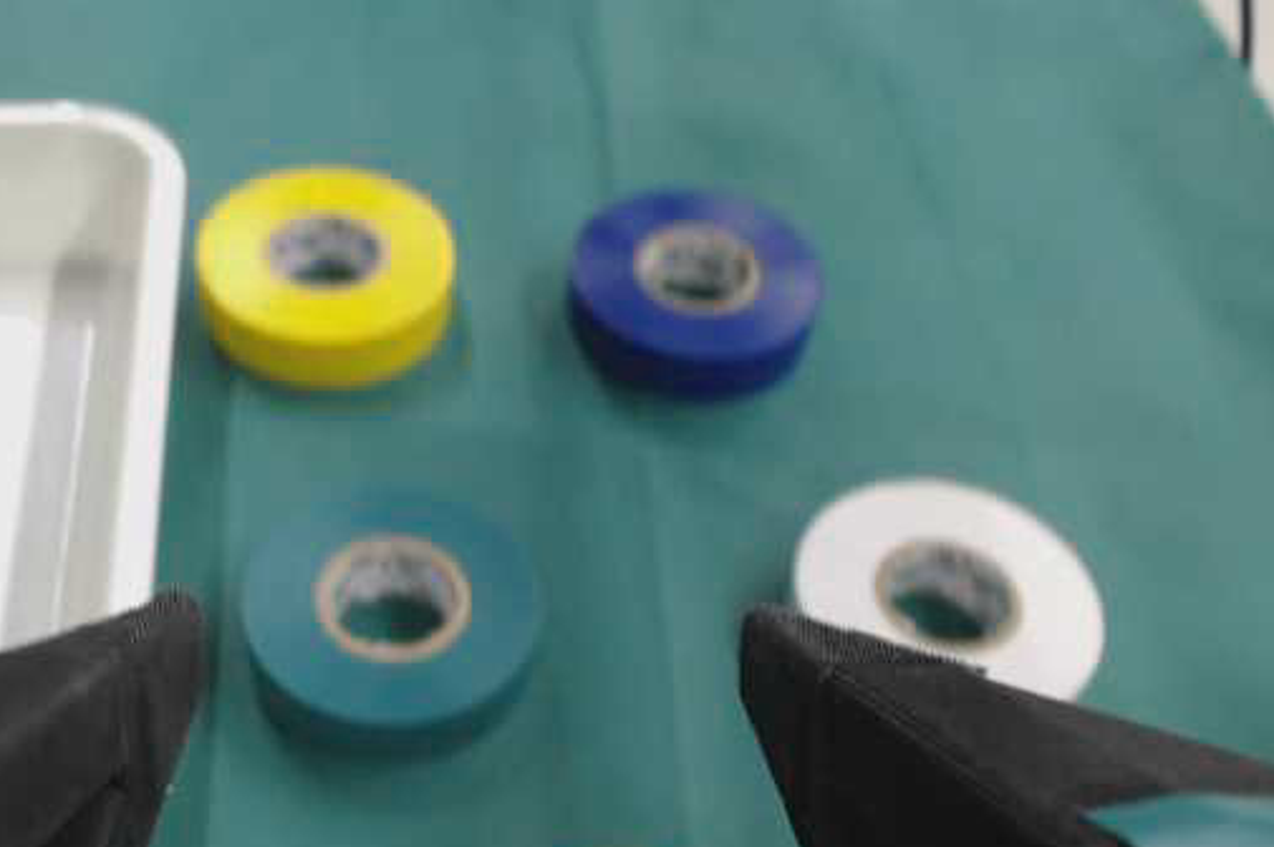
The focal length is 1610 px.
Question: In this image, is the teal tape roll at column 389, row 606 narrower than 3.3 centimetres? Return a boolean.
Answer: False

Question: Along the viewing direction, how far away is the teal tape roll at column 389, row 606?
Answer: Somewhere near 40.8 centimetres.

